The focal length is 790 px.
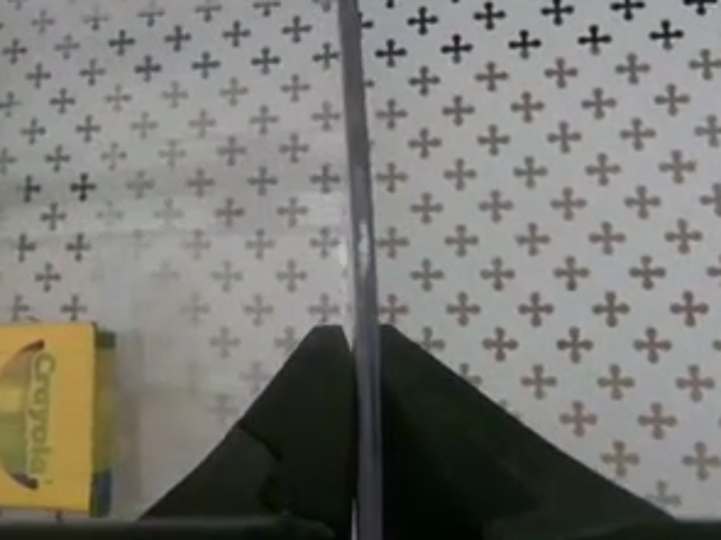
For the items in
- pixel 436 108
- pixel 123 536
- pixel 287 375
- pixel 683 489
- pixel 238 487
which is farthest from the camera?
pixel 436 108

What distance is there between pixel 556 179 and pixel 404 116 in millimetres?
39

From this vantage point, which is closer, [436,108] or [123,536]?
[123,536]

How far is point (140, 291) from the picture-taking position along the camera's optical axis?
0.638 feet

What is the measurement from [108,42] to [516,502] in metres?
0.19

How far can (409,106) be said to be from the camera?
0.20 m

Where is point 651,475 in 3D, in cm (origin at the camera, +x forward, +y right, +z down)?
(17.6, 6.1, 4.3)

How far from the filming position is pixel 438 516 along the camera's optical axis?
71 mm

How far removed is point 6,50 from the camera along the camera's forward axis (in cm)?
21.3

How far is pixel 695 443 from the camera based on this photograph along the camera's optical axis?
0.18 meters

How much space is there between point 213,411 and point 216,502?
12.9 centimetres

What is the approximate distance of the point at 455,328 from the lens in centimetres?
18.7

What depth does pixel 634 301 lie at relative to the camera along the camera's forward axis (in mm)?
183

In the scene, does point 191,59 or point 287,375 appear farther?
point 191,59

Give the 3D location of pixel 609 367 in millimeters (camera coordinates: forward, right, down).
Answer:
(181, 54, 21)

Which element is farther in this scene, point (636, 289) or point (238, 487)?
point (636, 289)

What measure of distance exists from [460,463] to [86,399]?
4.41 inches

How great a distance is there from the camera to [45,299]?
7.72 inches

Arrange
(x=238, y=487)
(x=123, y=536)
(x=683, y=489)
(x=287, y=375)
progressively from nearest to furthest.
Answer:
(x=123, y=536) < (x=238, y=487) < (x=287, y=375) < (x=683, y=489)

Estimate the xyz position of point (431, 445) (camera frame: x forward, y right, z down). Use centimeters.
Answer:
(7.3, 0.6, 1.6)

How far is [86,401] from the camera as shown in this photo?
0.16 m

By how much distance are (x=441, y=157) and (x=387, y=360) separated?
10.9 centimetres

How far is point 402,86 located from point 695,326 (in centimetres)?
8.7
